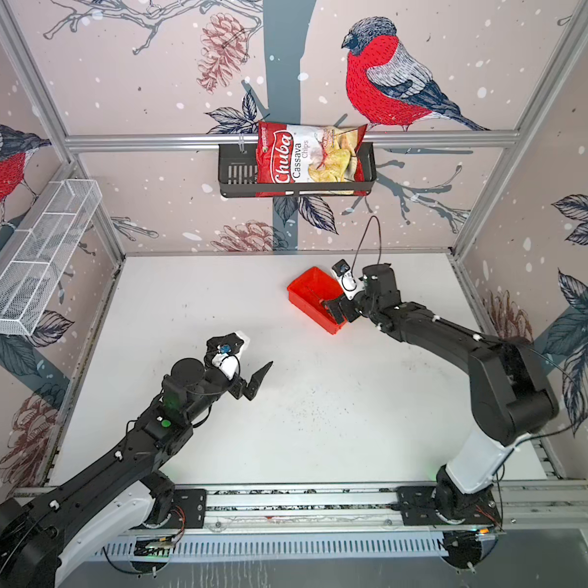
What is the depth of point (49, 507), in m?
0.444
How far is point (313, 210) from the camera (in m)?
1.163
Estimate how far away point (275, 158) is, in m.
0.897
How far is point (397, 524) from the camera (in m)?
0.738
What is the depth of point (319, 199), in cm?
113.1
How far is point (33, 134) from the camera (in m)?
0.850
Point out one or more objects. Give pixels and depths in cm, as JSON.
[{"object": "white wire mesh shelf", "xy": [14, 306], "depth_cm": 70.6}, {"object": "red cassava chips bag", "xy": [288, 153], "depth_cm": 89.0}]
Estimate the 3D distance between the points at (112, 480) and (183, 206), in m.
0.821
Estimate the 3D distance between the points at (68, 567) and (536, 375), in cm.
69.6
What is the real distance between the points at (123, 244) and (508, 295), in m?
1.225
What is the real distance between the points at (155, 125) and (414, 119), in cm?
67.8
